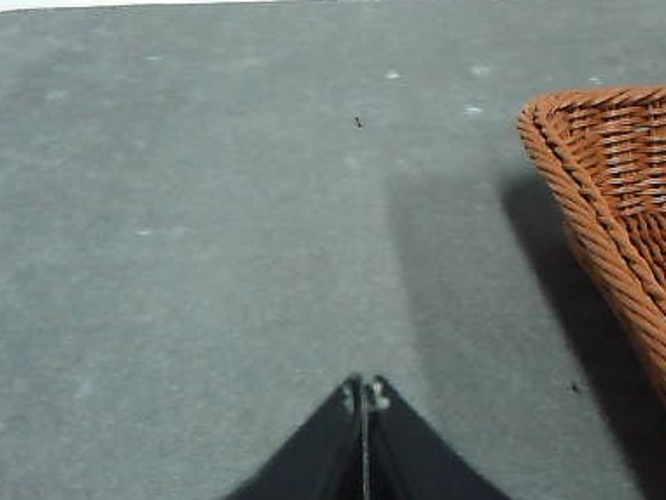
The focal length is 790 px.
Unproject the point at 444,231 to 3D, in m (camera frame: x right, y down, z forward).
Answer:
(0.056, -0.009, 0.394)

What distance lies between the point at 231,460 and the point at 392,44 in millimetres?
430

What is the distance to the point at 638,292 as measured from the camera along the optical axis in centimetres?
24.1

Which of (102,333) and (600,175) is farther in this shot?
(600,175)

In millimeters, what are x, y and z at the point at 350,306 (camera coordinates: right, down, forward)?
(8, 25, 346)

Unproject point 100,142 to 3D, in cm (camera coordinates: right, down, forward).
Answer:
(-14.2, -6.6, 49.3)

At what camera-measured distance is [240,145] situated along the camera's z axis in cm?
48.2

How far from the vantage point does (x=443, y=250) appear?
1.244ft

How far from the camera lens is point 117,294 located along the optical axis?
0.361 meters

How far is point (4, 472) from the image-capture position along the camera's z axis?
10.91 inches

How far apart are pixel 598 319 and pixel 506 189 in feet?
0.373

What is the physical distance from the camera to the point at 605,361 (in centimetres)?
31.0

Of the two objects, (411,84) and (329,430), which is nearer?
(329,430)

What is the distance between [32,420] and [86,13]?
1.692 feet

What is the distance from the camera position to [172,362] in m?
0.320

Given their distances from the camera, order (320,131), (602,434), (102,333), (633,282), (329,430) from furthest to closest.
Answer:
(320,131)
(102,333)
(602,434)
(633,282)
(329,430)

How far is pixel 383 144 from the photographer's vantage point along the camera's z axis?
1.568 feet

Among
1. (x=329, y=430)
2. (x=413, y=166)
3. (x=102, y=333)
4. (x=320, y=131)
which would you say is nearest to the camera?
(x=329, y=430)

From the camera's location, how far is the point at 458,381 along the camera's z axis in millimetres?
304

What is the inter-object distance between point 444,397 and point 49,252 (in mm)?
209

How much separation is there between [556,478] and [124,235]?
241 mm

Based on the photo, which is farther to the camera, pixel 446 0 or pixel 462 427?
pixel 446 0

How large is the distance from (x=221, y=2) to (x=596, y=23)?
1.095 ft
